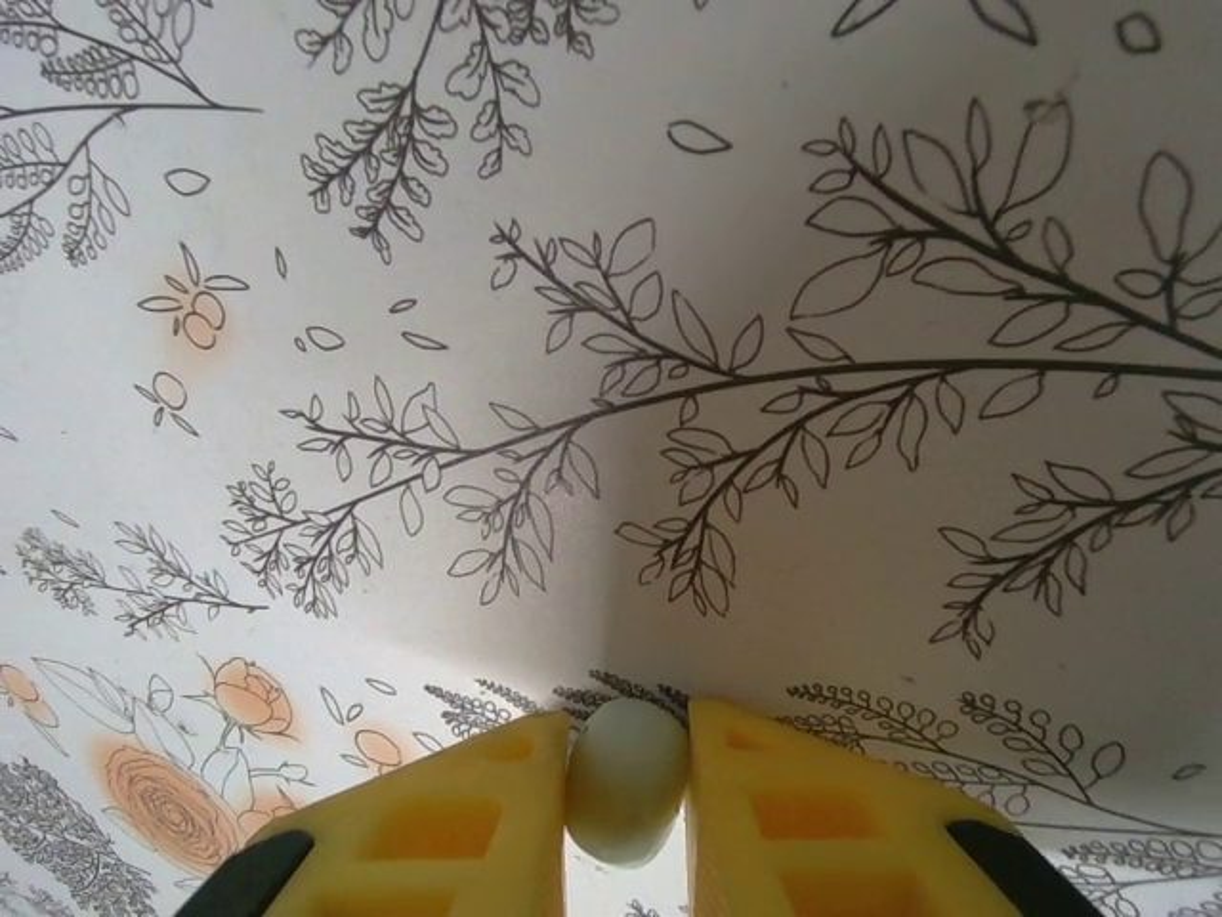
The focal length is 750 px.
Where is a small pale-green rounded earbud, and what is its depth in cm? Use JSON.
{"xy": [627, 788], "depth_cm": 8.7}
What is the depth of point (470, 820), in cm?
7.2
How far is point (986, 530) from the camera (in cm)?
7.1
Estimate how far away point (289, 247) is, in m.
0.085
